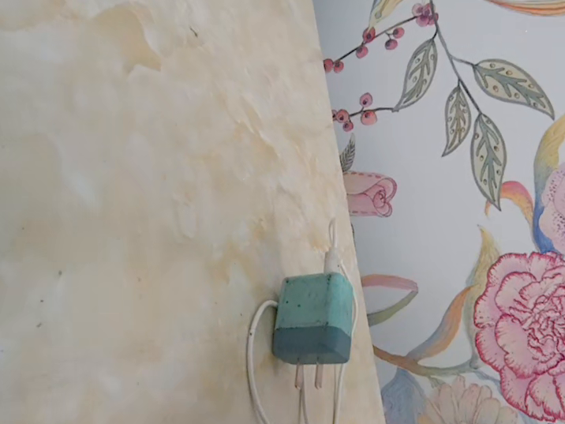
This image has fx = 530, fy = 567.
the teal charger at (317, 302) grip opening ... 0.045 m
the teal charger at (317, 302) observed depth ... 0.307 m
